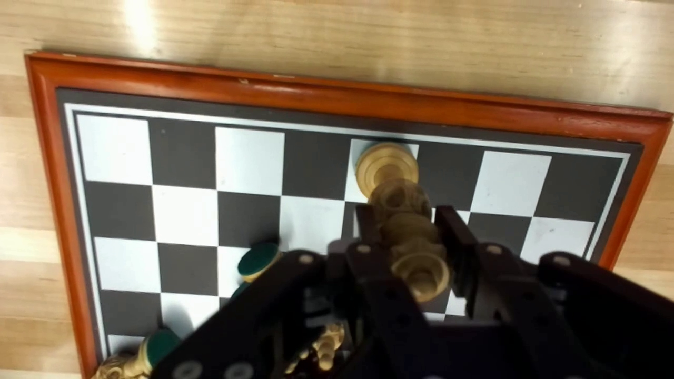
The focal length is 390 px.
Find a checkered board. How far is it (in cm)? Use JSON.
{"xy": [207, 178], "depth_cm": 23.7}
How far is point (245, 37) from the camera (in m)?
0.226
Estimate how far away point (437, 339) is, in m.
0.079
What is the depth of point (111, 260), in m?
0.258
